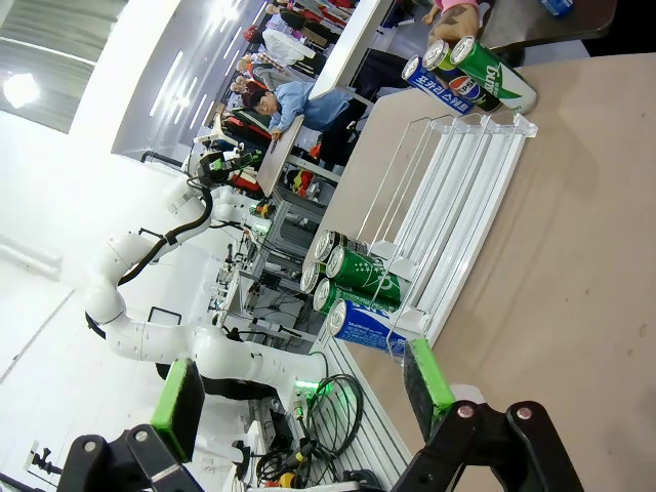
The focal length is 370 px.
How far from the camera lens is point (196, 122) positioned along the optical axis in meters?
6.265

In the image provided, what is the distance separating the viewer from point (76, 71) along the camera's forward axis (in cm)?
344.5

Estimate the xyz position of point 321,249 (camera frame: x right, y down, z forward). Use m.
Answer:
(-0.012, -0.010, 0.597)

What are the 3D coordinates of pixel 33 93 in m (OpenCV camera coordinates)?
(-3.765, -2.063, 3.283)

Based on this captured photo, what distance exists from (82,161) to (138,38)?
1.676 metres

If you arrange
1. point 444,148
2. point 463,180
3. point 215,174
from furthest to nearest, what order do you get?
point 215,174, point 444,148, point 463,180

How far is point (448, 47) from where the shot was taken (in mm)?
472

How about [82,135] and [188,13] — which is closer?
[82,135]

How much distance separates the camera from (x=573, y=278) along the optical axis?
1.075 ft

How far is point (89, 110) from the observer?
12.043ft

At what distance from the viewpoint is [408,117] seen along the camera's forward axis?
0.829 metres

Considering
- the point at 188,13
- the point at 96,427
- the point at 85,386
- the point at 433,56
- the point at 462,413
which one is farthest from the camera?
the point at 188,13

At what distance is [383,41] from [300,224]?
3.025m

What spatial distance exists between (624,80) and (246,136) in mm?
4449

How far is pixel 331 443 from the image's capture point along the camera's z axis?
0.898m

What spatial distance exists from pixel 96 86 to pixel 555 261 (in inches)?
196.01

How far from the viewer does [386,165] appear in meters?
0.847

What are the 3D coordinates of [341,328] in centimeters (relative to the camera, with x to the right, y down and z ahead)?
(1.6, 9.1, 45.9)

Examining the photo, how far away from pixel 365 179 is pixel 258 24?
554.9 centimetres

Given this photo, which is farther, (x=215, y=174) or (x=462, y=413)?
(x=215, y=174)

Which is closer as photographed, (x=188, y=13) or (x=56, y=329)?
(x=56, y=329)

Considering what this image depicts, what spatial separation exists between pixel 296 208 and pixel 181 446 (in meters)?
2.961

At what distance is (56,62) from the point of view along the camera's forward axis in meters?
3.288
